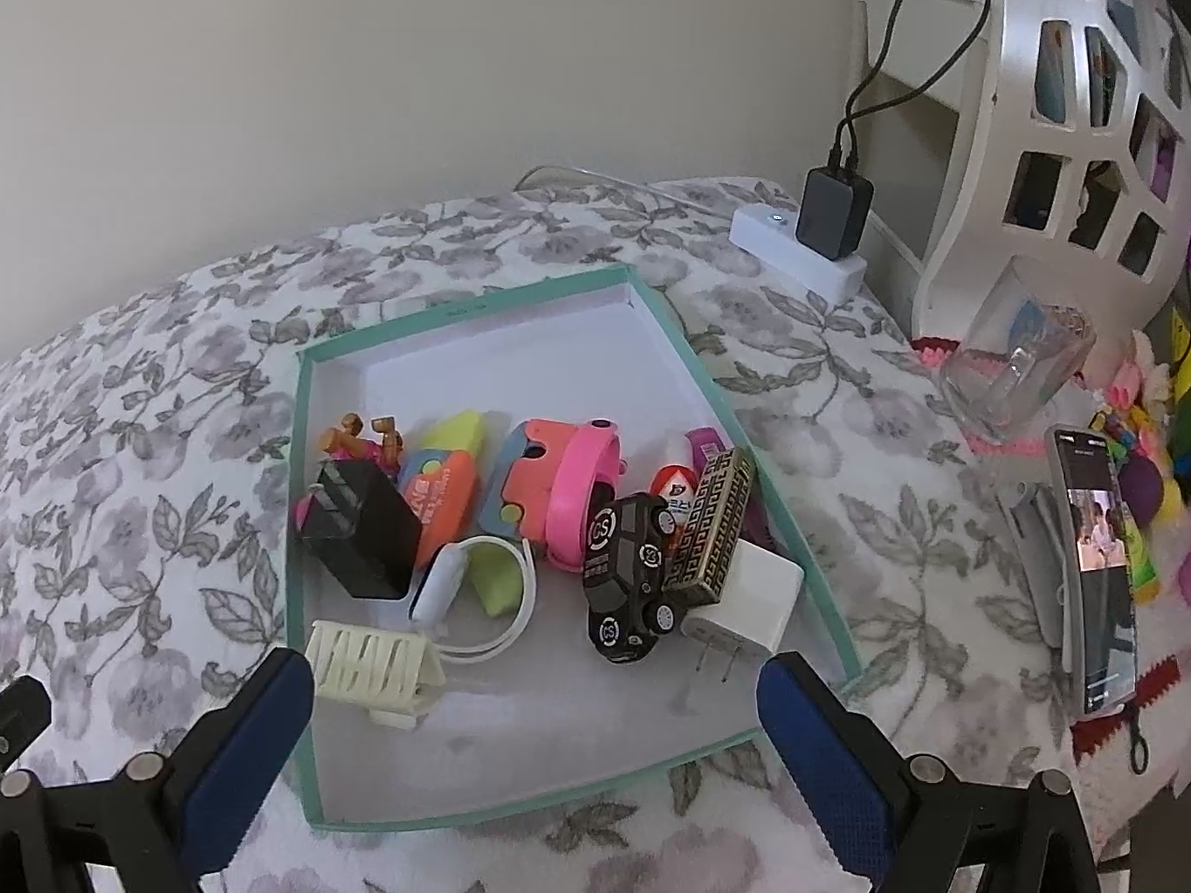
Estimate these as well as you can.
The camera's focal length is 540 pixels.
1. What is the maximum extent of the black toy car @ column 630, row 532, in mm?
around 68 millimetres
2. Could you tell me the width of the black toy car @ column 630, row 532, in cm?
roughly 3.3 centimetres
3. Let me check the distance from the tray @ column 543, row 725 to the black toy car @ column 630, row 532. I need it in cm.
The distance is about 9.0 centimetres.
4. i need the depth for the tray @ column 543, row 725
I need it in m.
Its depth is about 0.213 metres.
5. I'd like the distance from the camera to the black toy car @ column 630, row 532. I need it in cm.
About 21.9 centimetres from the camera.
